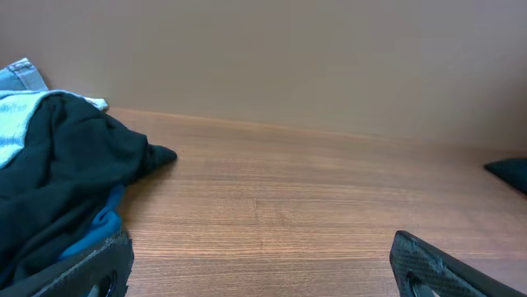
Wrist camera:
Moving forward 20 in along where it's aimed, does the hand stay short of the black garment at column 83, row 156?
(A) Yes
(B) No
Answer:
(B)
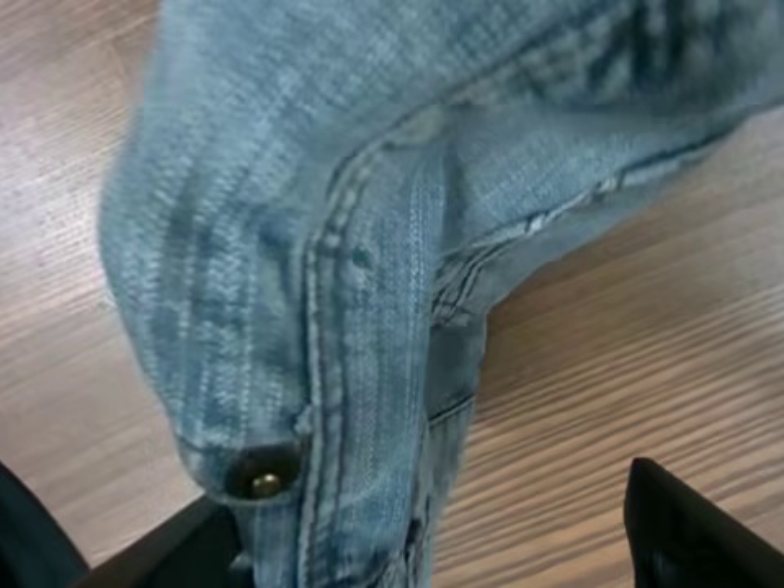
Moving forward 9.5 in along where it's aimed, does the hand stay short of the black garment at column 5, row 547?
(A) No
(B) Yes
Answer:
(A)
